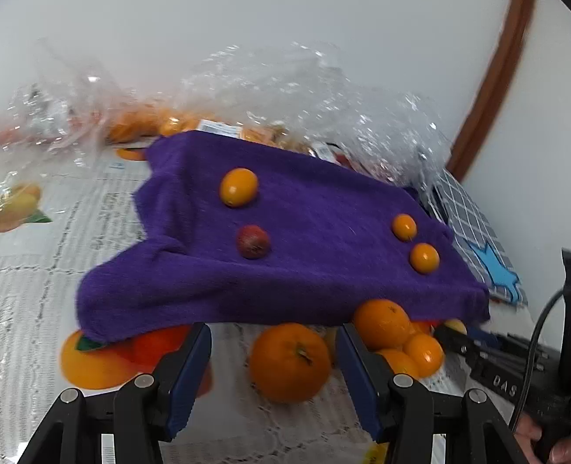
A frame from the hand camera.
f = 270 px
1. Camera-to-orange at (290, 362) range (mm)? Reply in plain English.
I'd say 113 mm.
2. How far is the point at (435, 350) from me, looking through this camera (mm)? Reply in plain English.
Roughly 162 mm.
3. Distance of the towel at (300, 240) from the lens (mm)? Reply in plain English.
Somewhere near 242 mm.
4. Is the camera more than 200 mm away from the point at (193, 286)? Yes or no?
no
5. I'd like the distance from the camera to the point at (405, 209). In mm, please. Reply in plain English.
Roughly 378 mm from the viewpoint.
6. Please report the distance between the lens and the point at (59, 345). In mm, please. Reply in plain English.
Maybe 94 mm.
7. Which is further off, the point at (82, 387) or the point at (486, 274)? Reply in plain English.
The more distant is the point at (486, 274).
